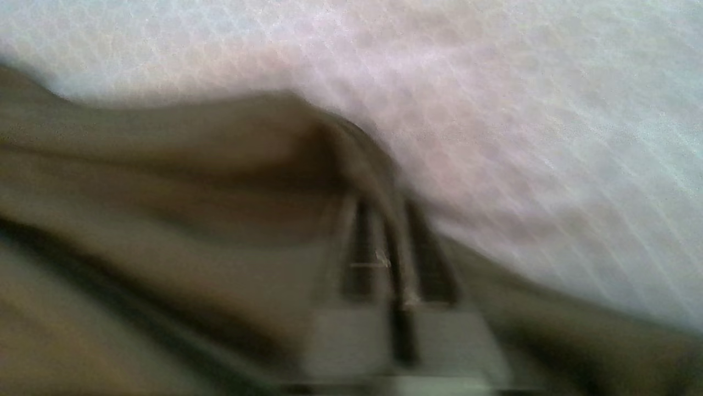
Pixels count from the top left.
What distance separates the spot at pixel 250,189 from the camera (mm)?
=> 153 millimeters.
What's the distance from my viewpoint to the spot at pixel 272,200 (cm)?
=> 15 centimeters.
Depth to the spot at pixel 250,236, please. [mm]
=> 151 millimeters.
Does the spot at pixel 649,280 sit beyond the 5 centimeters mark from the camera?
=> Yes.
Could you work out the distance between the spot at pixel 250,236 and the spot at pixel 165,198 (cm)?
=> 4 centimeters.
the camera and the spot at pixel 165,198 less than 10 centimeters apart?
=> No.
